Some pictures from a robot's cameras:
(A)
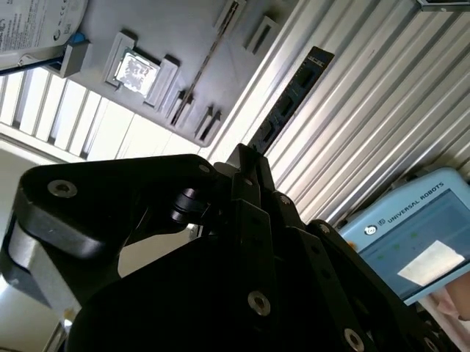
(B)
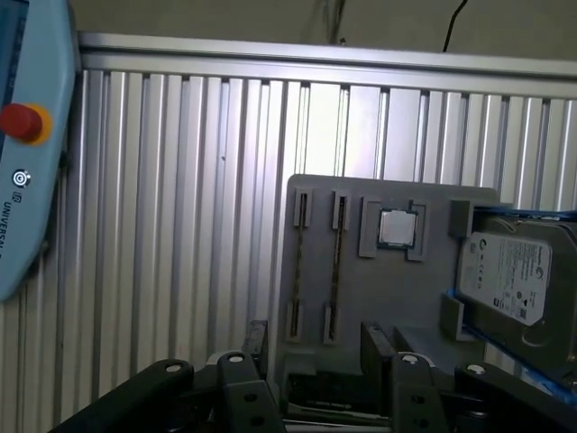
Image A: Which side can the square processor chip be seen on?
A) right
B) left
B) left
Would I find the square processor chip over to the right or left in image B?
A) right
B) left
A) right
